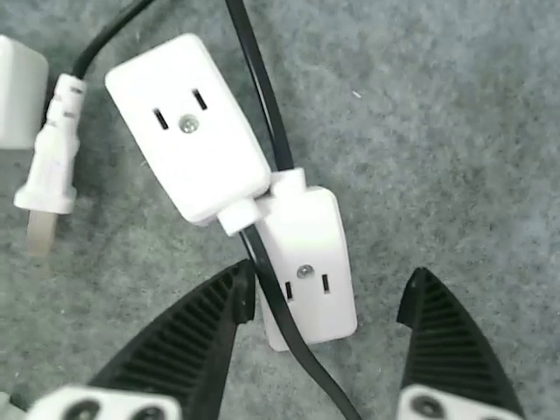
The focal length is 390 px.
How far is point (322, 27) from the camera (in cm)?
12.9
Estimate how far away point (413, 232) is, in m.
0.142
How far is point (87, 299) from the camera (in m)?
0.136
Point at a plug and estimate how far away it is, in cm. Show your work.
Position in the image: (300, 227)
Edges: (286, 170), (326, 341)
Size in pixels = sqrt((326 - 286)^2 + (341 - 170)^2) = 176 px
True size ≈ 6.0 cm
Depth = focal length * true size / size in pixels = 390 * 6.0 / 176 = 13.3 cm
